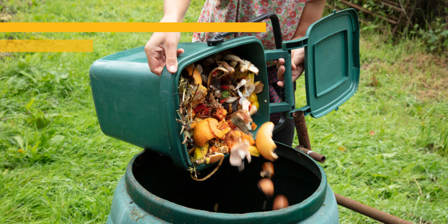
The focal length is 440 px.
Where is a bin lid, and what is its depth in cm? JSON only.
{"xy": [330, 61], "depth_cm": 126.3}
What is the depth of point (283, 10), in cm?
127.3
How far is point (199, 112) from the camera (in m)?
1.076
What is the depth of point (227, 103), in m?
1.123
